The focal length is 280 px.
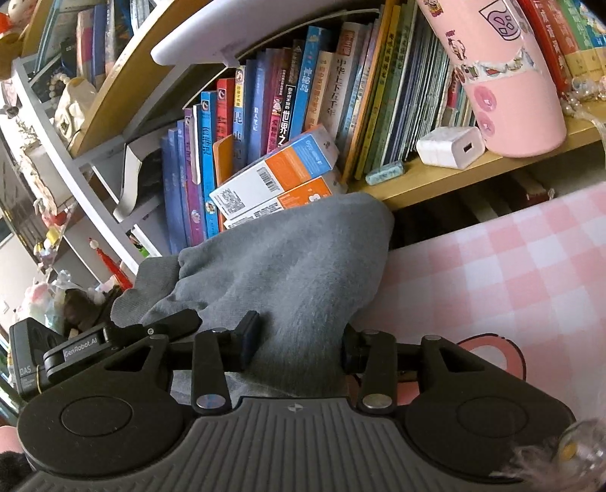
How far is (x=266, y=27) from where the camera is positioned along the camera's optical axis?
20.0 centimetres

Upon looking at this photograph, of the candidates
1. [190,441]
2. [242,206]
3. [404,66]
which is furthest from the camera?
[242,206]

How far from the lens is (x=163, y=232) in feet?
1.63

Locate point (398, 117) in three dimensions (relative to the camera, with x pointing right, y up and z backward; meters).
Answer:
(0.104, 0.132, -0.243)

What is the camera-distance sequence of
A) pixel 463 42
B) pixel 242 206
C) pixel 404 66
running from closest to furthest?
pixel 463 42
pixel 404 66
pixel 242 206

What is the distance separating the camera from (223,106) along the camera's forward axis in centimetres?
30.3

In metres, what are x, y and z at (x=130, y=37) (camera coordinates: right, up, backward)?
(-0.236, 0.312, -0.271)

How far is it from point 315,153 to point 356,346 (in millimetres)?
198

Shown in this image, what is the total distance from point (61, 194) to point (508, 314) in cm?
65.4

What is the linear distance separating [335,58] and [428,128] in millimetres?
118

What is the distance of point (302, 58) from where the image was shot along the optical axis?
237mm

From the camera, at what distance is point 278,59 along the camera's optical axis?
0.25 metres

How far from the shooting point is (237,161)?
1.129 feet

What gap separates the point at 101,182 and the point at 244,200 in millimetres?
340

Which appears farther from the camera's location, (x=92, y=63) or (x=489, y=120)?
(x=92, y=63)

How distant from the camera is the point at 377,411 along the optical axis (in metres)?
0.05

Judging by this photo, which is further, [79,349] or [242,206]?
[242,206]

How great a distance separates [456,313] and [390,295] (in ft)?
0.18

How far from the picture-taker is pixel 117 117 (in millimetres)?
351

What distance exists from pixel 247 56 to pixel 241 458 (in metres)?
0.34

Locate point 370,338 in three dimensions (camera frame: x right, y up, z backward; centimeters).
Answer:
(2.7, -3.0, -9.2)

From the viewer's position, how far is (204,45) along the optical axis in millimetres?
190

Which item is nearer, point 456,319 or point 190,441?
point 190,441
